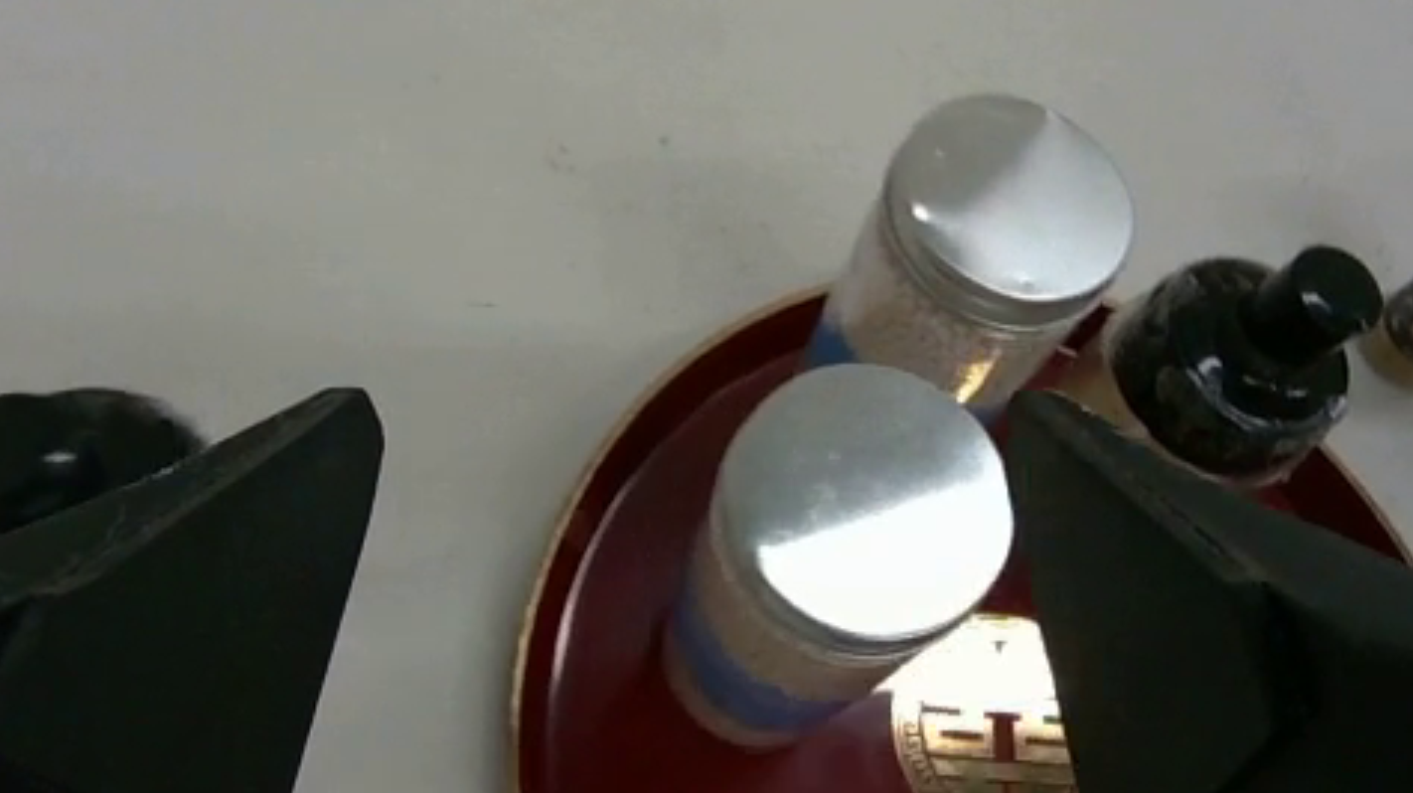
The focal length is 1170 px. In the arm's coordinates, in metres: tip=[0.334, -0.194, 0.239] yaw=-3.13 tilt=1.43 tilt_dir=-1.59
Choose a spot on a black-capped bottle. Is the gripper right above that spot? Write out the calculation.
Black-capped bottle: pixel (1217, 368)
Where the gripper would land: (569, 734)
Error right in the image ≈ 0.155 m
Error up in the image ≈ 0.073 m
Image right, in the arm's axes = (cos(yaw), sin(yaw)) = (cos(-3.13), sin(-3.13)) = (-1.000, -0.012)
Image up, in the arm's axes = (-sin(yaw), cos(yaw)) = (0.012, -1.000)
Move = error right · image right + error up · image up = 0.155 · (-1.000, -0.012) + 0.073 · (0.012, -1.000) = (-0.154, -0.075) m
New position = tip + move = (0.334, -0.194) + (-0.154, -0.075) = (0.180, -0.269) m
Length of the move = √((-0.154)² + (-0.075)²) = 0.171 m
Lined up (within 0.02 m)? 0.171 ≥ 0.02, so no
